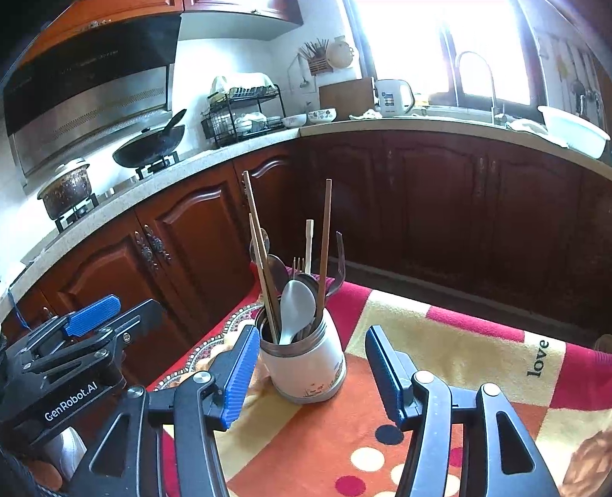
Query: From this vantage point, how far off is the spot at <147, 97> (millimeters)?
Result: 799
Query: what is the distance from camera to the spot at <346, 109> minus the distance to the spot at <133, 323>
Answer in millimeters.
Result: 1209
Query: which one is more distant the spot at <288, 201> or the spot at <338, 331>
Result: spot at <288, 201>
